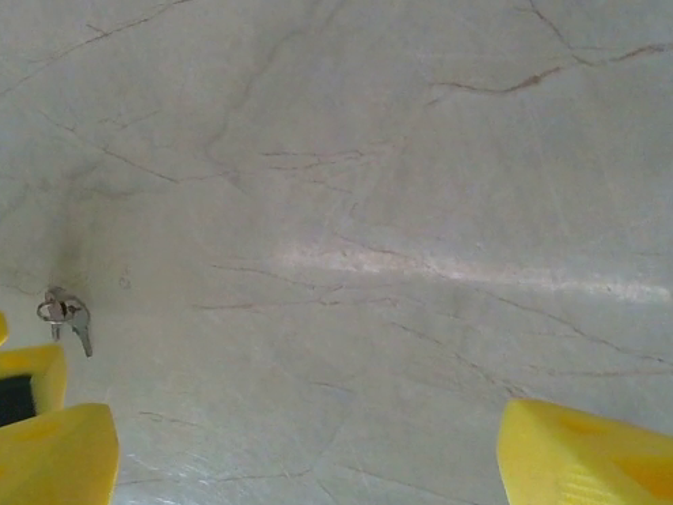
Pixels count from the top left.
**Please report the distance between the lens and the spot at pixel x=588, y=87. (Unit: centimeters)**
12.3 centimeters

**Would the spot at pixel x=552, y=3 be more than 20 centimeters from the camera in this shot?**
no

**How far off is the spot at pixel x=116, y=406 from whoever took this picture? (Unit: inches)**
9.7 inches

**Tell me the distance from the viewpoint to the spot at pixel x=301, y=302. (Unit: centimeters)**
18.0 centimeters

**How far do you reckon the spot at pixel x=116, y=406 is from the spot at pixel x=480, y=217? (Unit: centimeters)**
19.3 centimeters

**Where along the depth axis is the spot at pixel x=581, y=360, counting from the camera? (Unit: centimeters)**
15.3 centimeters

